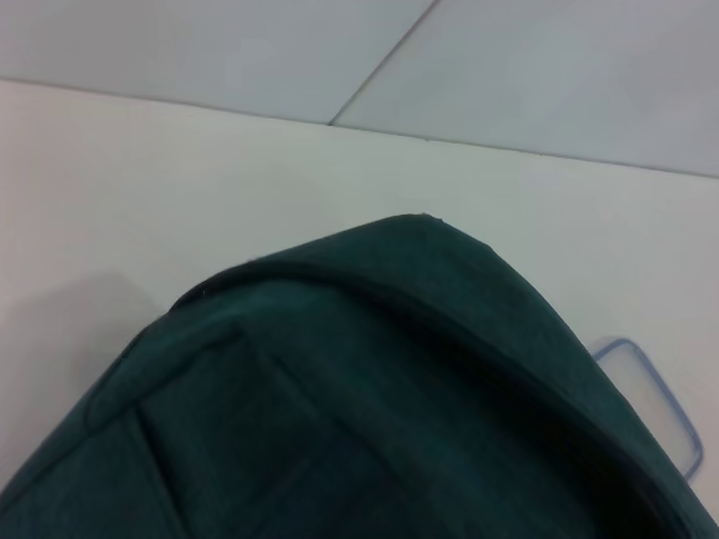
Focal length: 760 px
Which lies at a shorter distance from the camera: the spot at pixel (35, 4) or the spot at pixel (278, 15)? The spot at pixel (35, 4)
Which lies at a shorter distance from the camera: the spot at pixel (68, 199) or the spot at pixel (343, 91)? The spot at pixel (68, 199)
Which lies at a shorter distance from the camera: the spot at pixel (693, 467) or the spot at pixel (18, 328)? The spot at pixel (18, 328)
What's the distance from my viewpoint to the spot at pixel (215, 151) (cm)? Around 42.9 centimetres
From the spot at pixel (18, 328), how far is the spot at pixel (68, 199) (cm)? Around 7.2 centimetres
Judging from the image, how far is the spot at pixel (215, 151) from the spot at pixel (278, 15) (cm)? Around 8.6 centimetres
